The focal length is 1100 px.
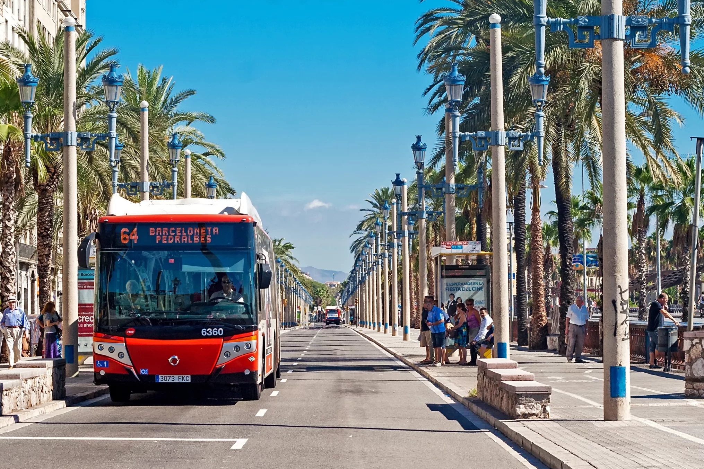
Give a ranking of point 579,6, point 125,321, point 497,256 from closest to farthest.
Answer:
point 125,321
point 497,256
point 579,6

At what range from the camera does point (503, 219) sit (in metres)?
21.9

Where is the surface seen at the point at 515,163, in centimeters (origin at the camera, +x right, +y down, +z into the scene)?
(541, -236, 3667)

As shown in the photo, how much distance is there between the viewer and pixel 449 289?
110 ft

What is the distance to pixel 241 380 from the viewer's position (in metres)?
18.7

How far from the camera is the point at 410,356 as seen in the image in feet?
123

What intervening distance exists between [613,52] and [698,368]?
6352 mm

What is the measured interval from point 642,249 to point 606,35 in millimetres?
43263

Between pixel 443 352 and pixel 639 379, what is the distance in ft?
26.1

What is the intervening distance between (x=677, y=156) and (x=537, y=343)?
10660 millimetres

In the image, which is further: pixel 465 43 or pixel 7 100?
pixel 465 43

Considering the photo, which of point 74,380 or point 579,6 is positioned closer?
point 74,380

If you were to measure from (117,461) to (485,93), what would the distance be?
2429 centimetres

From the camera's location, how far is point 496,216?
21.9 metres

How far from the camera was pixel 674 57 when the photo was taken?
28.8 metres

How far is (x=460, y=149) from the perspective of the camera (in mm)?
39523

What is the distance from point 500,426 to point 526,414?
20.3 inches

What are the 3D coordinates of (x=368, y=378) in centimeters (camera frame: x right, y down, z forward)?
(40, 349, 2677)

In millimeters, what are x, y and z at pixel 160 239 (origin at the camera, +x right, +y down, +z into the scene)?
(-3301, 81, 18936)

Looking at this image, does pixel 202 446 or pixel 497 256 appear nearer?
pixel 202 446

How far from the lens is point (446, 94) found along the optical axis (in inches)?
1489

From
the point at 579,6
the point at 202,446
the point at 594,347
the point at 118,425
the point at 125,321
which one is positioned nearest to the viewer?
the point at 202,446

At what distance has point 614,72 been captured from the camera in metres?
14.9
